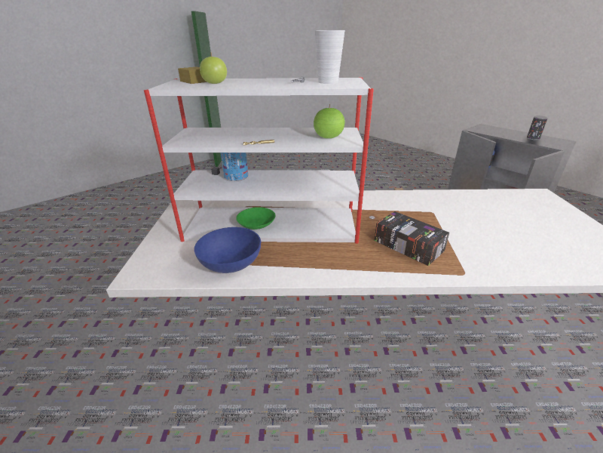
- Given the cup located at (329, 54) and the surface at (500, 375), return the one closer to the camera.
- the cup located at (329, 54)
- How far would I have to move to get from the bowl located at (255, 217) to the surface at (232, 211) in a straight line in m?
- 0.099 m
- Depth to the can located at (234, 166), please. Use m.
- 0.952 m
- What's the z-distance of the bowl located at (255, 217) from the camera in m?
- 1.056 m
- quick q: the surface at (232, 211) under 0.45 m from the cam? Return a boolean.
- false
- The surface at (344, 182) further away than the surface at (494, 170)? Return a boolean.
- false
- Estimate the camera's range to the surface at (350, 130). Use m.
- 0.942 m
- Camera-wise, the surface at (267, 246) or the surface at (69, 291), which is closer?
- the surface at (267, 246)
